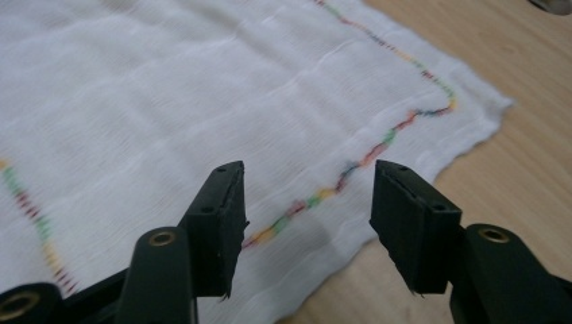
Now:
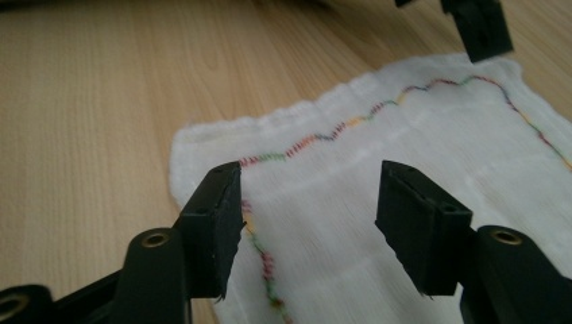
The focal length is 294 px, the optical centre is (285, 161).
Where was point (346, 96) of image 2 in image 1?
out of view
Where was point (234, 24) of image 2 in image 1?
out of view
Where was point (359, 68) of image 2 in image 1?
out of view
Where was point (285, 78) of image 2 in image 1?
out of view
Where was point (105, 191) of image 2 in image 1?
out of view
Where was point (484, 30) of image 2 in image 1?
out of view
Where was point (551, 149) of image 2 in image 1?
out of view
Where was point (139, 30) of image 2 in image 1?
out of view
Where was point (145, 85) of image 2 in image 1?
out of view
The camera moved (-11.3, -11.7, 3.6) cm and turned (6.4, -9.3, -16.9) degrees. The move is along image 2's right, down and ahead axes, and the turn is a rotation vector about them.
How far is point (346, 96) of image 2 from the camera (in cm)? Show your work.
Match in image 1: out of view, so can't triangulate
Depth by eye ≈ 19.9 cm
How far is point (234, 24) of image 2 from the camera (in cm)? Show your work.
Match in image 1: out of view, so can't triangulate
Depth by eye ≈ 22.1 cm
